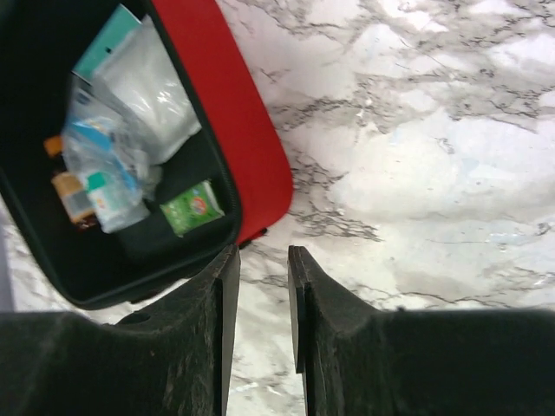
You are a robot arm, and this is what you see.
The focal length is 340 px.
How far off is the green packet at x=193, y=208 from the hand's fingertips, in centimeters? Round it.
16 centimeters

whats the distance to the lid at x=53, y=145 from the gripper fingers
Use centimeters. Round it.
32 centimeters

